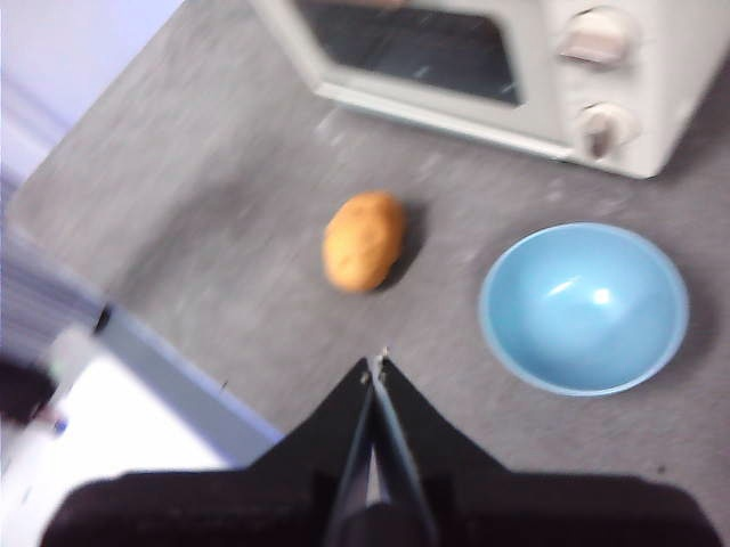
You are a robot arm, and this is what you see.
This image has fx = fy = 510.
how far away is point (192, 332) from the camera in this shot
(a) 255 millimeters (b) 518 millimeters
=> b
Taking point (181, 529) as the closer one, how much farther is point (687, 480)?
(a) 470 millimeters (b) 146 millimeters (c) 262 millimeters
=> c
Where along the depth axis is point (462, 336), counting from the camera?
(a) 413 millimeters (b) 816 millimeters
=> a
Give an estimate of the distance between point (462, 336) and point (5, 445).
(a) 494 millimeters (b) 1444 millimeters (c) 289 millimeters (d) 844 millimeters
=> a
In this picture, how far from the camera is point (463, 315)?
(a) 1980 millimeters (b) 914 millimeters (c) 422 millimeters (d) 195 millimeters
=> c
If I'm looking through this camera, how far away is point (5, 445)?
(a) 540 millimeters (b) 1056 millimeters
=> a
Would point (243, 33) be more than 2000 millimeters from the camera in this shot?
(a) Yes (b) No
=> b
